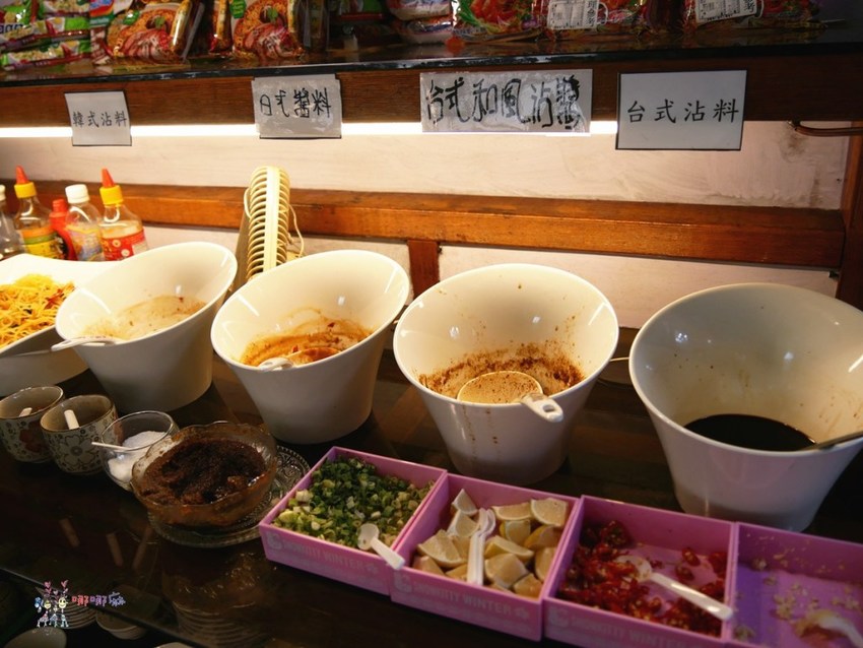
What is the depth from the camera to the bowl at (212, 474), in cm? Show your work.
Edges: (132, 474), (276, 474)
Physical size across the view: about 15.3 cm
Apparent size = 276 - 132 = 144 px
Focal length: about 700 px
Depth = focal length * physical size / apparent size = 700 * 15.3 / 144 = 74.4 cm
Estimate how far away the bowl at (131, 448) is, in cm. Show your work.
Edges: (166, 413), (114, 482)
Physical size across the view: about 9.7 cm
Apparent size = sqrt((166 - 114)^2 + (482 - 413)^2) = 86 px
Depth = focal length * physical size / apparent size = 700 * 9.7 / 86 = 79.0 cm
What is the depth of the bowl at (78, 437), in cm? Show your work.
Edges: (78, 395), (78, 475)
Physical size across the view: about 9.5 cm
Apparent size = 475 - 395 = 80 px
Depth = focal length * physical size / apparent size = 700 * 9.5 / 80 = 83.1 cm
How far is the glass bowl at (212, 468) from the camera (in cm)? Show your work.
Edges: (131, 475), (276, 474)
Physical size across the view: about 15.3 cm
Apparent size = sqrt((276 - 131)^2 + (475 - 474)^2) = 145 px
Depth = focal length * physical size / apparent size = 700 * 15.3 / 145 = 73.9 cm
